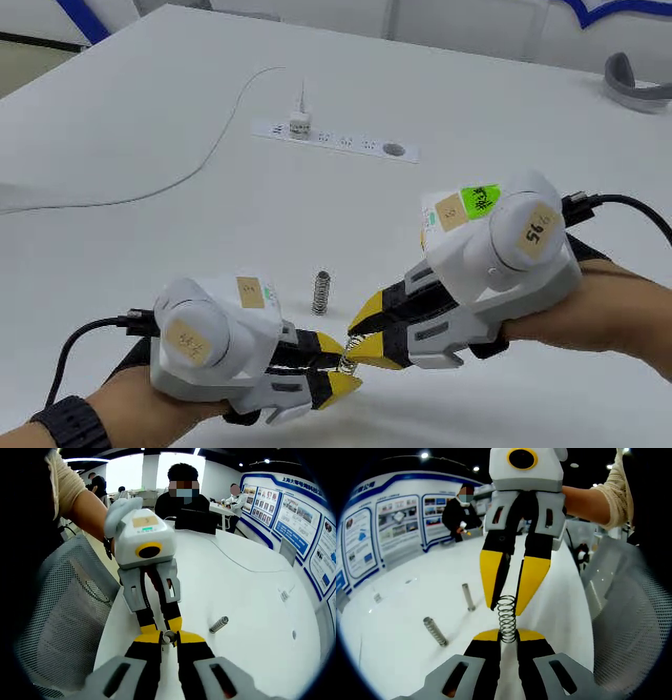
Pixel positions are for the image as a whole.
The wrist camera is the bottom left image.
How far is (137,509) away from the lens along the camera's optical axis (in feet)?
0.38

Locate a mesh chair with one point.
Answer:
[67,622]

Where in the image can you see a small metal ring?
(168,637)

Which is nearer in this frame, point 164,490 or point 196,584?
point 196,584

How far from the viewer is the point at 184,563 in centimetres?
34.9

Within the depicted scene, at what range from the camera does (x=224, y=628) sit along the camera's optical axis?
20.2 cm

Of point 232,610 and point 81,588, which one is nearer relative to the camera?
point 81,588

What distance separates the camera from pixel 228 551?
1.463 feet

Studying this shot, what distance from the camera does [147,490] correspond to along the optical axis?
10.883 feet

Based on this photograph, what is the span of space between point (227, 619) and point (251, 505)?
386.2 centimetres

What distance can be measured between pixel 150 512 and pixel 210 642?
0.24 metres

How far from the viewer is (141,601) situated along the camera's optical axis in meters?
0.14

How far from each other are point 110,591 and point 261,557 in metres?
0.73

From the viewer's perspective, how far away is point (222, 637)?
0.615ft

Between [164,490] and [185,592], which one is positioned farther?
[164,490]

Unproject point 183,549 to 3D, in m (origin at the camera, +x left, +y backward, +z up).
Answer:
(-0.056, -0.410, 0.093)

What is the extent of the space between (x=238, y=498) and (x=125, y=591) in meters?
2.65

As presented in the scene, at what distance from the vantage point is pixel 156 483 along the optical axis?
10.221ft

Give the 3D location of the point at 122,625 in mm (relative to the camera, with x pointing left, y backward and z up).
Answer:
(92, -195, -102)
